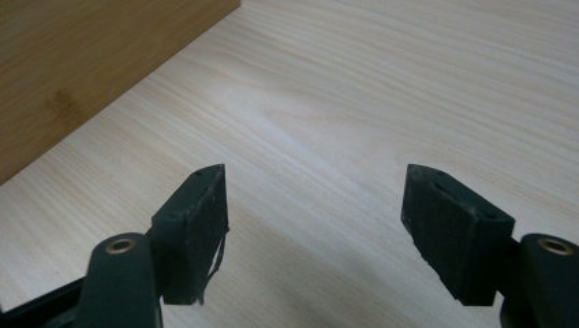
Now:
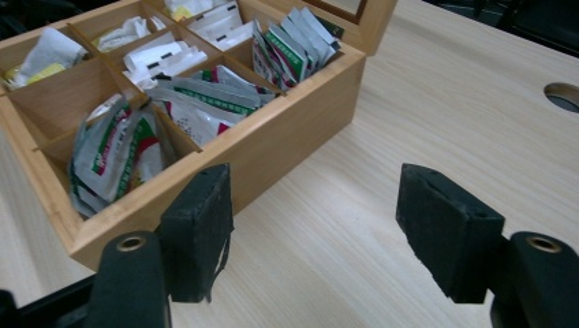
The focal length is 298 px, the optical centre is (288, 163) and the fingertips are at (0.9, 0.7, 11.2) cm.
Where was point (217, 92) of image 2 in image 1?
out of view
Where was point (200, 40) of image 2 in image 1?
out of view
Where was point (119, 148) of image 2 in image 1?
out of view
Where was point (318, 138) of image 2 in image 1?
[197, 26]
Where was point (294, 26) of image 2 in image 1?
out of view
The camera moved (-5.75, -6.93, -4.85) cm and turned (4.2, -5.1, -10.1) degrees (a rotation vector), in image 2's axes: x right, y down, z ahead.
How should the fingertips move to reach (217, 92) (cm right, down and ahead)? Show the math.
Same point in image 1: out of view, so can't triangulate
Depth by eye: about 19.9 cm
Right of the camera = (x - centre x) * depth / focal length = (217 - 288) * 19.9 / 298 = -4.7 cm
Down from the camera = (y - centre y) * depth / focal length = (92 - 163) * 19.9 / 298 = -4.7 cm
From the fingertips = (right, down, depth) - fingertips = (-4.7, -4.7, 19.9) - (0.9, 0.7, 11.2) = (-5.6, -5.4, 8.7) cm
Would closing now pinch that exact spot? no
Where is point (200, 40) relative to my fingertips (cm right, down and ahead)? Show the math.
Same point in image 1: out of view, so can't triangulate
Depth by eye: about 24.7 cm
Right of the camera = (x - centre x) * depth / focal length = (200 - 288) * 24.7 / 298 = -7.3 cm
Down from the camera = (y - centre y) * depth / focal length = (40 - 163) * 24.7 / 298 = -10.2 cm
From the fingertips = (right, down, depth) - fingertips = (-7.3, -10.2, 24.7) - (0.9, 0.7, 11.2) = (-8.2, -10.9, 13.5) cm
Would closing now pinch that exact spot? no
